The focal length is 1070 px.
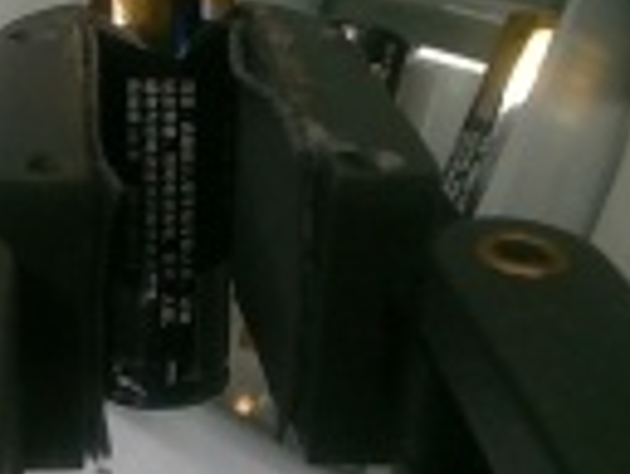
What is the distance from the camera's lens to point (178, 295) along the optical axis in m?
0.094

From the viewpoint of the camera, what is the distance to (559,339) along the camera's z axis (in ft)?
0.225

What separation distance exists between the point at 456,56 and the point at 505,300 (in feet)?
0.313

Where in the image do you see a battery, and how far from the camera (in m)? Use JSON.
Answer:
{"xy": [168, 144], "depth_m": 0.091}

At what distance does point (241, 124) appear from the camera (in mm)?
91

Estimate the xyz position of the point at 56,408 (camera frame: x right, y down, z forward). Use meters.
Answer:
(-0.018, 0.012, 0.074)

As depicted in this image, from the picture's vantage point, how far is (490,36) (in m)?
0.159

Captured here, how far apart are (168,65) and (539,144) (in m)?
0.047

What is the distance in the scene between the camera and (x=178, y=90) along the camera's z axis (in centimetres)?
9.0

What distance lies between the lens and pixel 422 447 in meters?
0.079

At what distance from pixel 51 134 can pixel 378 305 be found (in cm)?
2.7

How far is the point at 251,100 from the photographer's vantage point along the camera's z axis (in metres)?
0.089

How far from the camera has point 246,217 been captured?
0.298ft

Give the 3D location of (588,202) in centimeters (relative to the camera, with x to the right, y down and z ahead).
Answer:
(3.4, -0.5, 14.6)

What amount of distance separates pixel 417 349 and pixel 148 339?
2.6 centimetres
